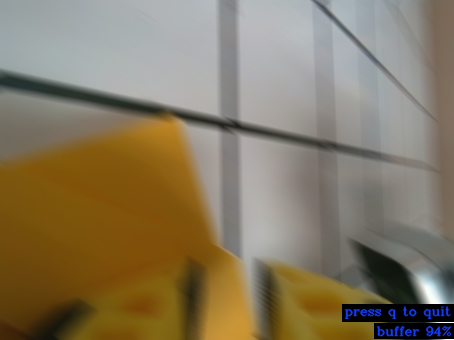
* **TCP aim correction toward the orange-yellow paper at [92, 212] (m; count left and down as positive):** [+0.038, -0.029]
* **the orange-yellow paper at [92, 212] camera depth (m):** 0.076
